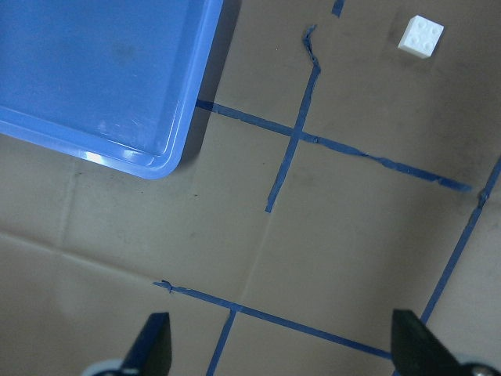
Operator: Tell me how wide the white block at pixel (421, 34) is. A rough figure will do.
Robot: To grasp the white block at pixel (421, 34), the gripper must open about 3 centimeters.
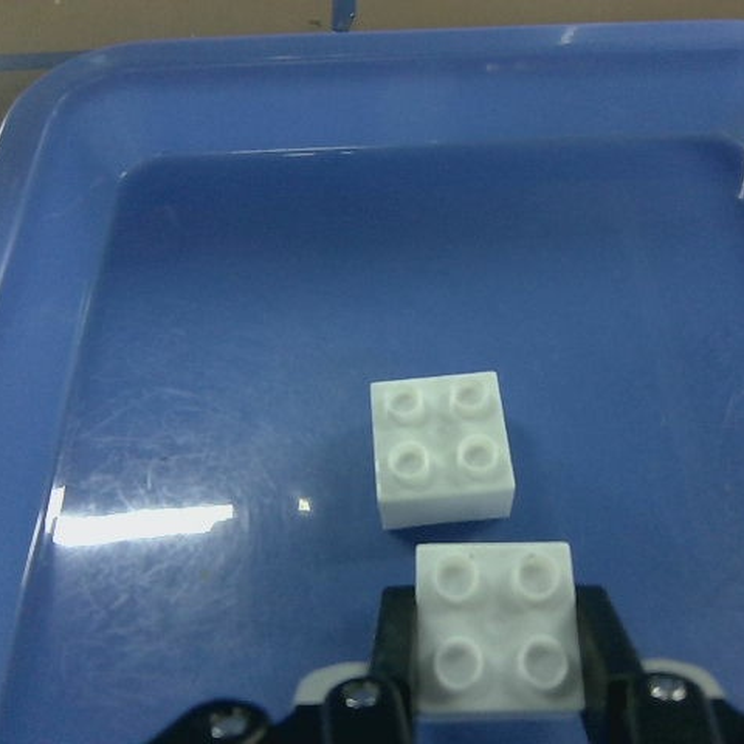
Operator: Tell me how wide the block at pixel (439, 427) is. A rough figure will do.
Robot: To grasp the block at pixel (439, 427), the gripper must open about 3 centimeters.
